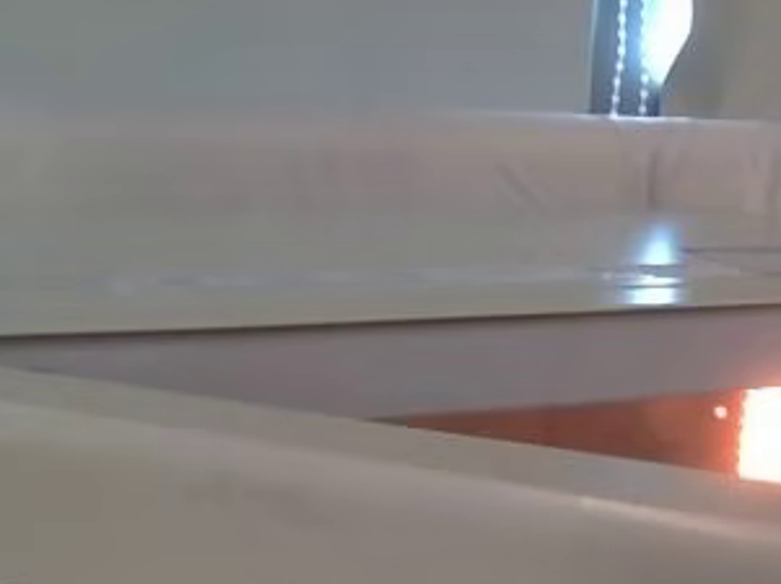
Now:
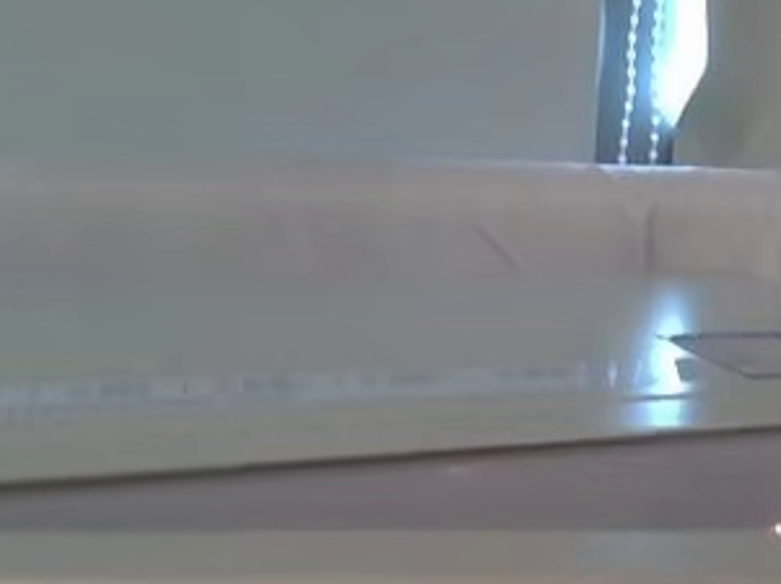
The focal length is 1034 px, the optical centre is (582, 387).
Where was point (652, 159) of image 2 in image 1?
[642, 111]
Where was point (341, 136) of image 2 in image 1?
[359, 93]
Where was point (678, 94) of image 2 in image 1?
[665, 55]
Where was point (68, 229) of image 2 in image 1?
[155, 172]
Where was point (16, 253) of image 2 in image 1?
[111, 193]
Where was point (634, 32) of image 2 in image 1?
out of view
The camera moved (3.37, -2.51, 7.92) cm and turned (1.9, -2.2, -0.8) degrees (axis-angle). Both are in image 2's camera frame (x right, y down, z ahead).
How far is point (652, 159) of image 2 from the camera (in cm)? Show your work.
In image 1: (642, 111)
Lens distortion: small
Corrected for the turn = (642, 111) rotated by (-1.9, 2.2, 0.8) degrees = (685, 148)
Disparity in x = 685 - 652 = 33 px
Pixels from centre = 685 - 582 = 103 px
Depth = (focal length * move right - pixels from centre * move ahead) / disparity = (1034 * 3.37 - 103 * 7.92) / 33 = (3484.58 - 815.76) / 33 = 2668.82 / 33 = 80.9 cm
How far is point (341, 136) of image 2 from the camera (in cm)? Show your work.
In image 1: (359, 93)
Lens distortion: small
Corrected for the turn = (359, 93) rotated by (-1.9, 2.2, 0.8) degrees = (406, 129)
Disparity in x = 406 - 341 = 65 px
Pixels from centre = 406 - 582 = -176 px
Depth = (focal length * move right - pixels from centre * move ahead) / disparity = (1034 * 3.37 - (-176) * 7.92) / 65 = (3484.58 - (-1393.92)) / 65 = 4878.5 / 65 = 75.1 cm
